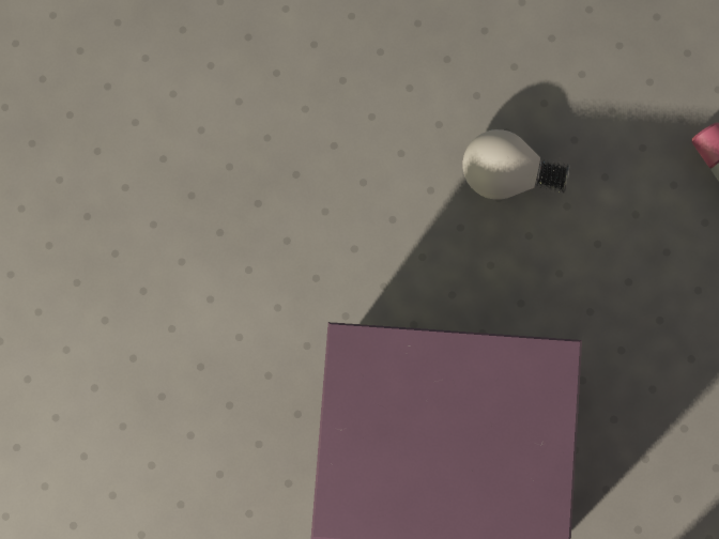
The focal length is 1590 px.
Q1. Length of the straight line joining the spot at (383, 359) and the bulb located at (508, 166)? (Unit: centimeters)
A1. 11.1

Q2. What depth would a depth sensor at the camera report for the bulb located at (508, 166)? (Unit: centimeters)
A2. 61.2

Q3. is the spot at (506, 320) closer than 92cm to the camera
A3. yes

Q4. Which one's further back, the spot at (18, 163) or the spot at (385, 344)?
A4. spot at (18, 163)

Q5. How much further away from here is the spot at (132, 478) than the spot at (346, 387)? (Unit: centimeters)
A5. 8.5

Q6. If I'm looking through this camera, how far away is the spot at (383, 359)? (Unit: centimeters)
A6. 54.2

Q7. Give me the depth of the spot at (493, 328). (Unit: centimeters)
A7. 62.9

